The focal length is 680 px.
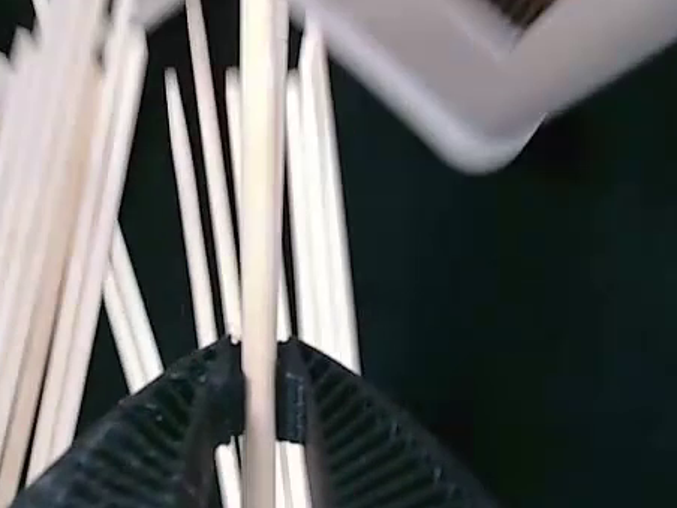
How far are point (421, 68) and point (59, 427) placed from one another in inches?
6.06

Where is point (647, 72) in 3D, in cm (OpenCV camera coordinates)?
(10.3, -6.1, 23.7)

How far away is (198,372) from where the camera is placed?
4.75 inches

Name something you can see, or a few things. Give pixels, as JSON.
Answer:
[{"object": "basket", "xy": [515, 9]}]

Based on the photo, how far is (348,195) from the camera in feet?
0.719

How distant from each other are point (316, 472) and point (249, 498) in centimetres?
3.4

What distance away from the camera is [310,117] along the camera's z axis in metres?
0.218

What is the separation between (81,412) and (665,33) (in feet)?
0.594

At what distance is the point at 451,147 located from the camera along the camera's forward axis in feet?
0.734

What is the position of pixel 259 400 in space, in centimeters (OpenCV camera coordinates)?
(-1.5, 2.8, 12.7)

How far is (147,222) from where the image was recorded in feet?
0.683

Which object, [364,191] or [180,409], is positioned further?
[364,191]

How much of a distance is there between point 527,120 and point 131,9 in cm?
12.6

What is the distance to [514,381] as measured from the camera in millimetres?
222

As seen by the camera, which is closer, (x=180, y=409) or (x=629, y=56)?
(x=180, y=409)

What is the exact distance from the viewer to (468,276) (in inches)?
8.76

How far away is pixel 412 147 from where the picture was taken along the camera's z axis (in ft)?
0.732

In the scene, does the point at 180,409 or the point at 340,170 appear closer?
the point at 180,409
